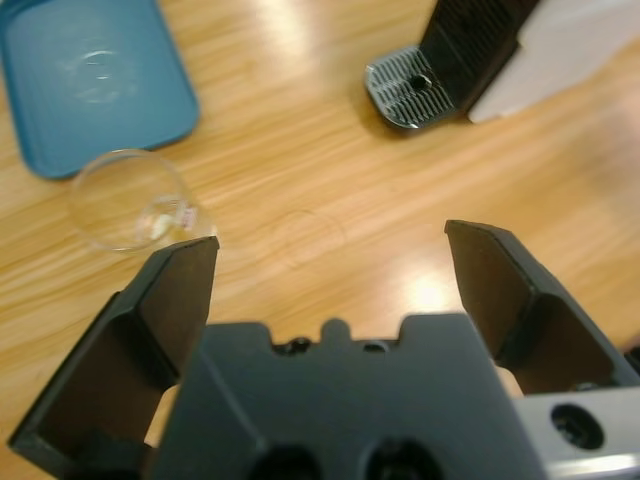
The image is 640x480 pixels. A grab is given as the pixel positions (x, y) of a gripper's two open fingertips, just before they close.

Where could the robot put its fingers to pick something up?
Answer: [[161, 150], [184, 245]]

